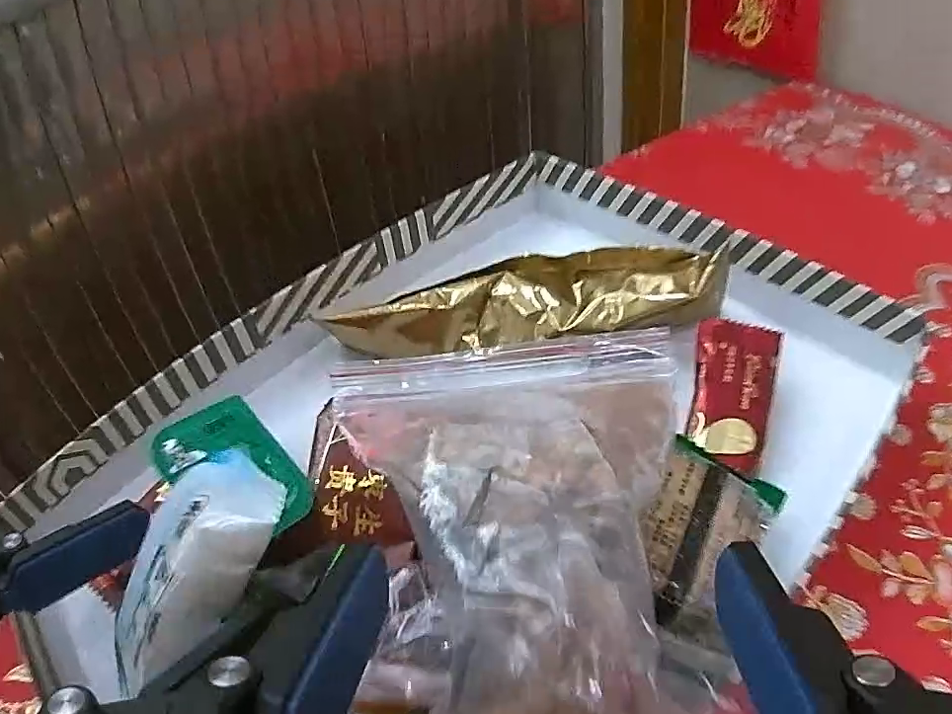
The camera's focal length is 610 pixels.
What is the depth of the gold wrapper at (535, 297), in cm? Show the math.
Physical span ≈ 16.7 cm
Edge pixels: (321, 323), (726, 275)
Apparent span = √((726 - 321)² + (323 - 275)²) = 408 px
Depth = focal length × physical span / apparent span = 610 × 16.7 / 408 = 25.0 cm
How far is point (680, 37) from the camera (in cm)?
63.2
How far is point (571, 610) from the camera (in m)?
0.115
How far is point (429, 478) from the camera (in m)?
0.138
